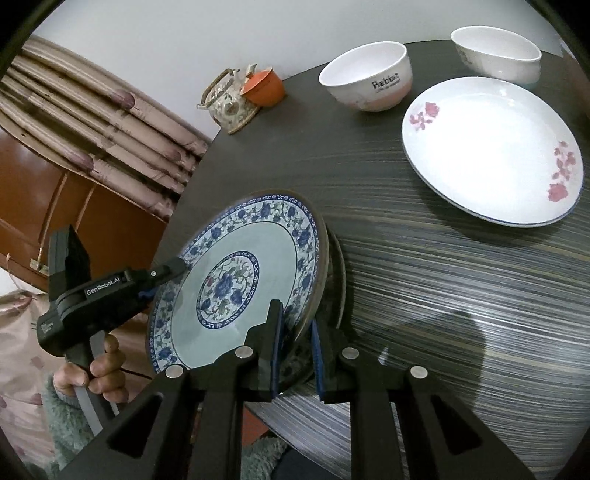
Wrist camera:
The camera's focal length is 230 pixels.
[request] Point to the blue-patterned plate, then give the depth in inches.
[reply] (236,284), 7 in
